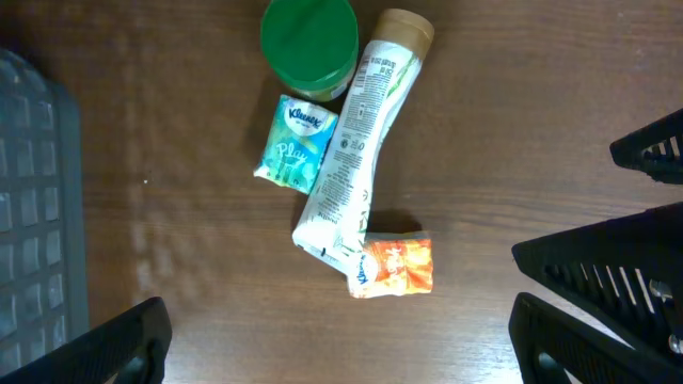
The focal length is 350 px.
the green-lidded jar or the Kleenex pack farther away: the Kleenex pack
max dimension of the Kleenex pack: 7.4cm
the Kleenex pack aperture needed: 4.8cm
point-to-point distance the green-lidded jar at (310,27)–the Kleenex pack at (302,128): 8.3cm
